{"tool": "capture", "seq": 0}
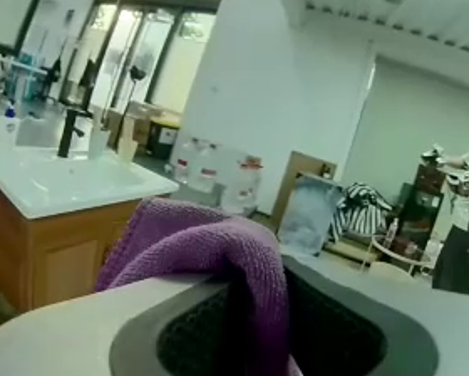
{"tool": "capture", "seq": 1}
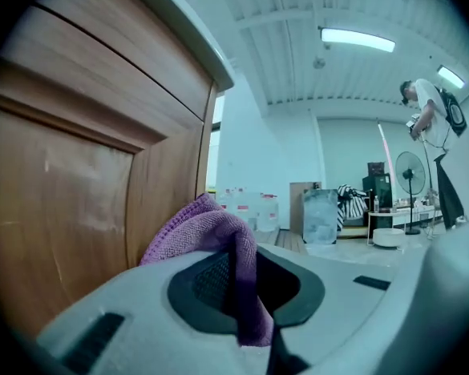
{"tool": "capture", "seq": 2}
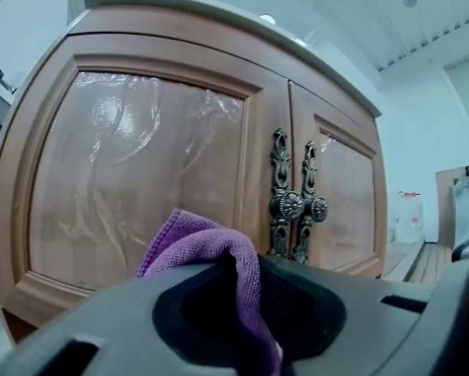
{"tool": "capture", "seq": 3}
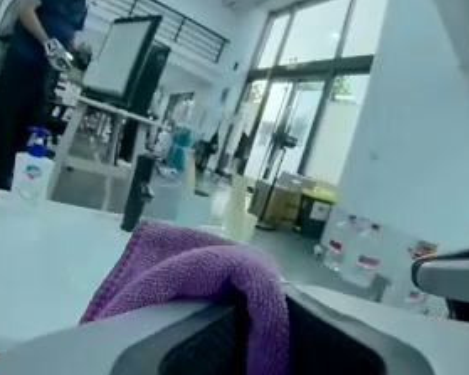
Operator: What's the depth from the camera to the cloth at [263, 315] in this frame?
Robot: About 0.3 ft.
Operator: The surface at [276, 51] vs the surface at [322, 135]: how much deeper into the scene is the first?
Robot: About 4.1 ft.
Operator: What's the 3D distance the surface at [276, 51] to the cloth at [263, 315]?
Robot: About 19.4 ft.
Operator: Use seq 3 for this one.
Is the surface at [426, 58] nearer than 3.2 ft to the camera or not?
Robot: No.
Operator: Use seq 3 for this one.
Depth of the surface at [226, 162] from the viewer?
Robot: About 18.1 ft.
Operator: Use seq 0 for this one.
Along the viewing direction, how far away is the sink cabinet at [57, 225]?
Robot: About 1.9 ft.
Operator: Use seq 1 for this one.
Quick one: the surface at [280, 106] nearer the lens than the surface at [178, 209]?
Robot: No.
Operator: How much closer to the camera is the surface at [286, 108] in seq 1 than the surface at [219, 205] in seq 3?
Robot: 3.3 ft.
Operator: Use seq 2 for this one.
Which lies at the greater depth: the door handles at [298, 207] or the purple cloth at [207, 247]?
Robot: The door handles.
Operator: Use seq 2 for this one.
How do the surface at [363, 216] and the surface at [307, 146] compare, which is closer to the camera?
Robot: The surface at [307, 146].
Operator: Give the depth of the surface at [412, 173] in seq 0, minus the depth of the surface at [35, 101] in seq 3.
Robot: 4.8 ft.
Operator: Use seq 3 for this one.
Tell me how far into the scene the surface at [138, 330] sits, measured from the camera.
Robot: About 0.2 ft.
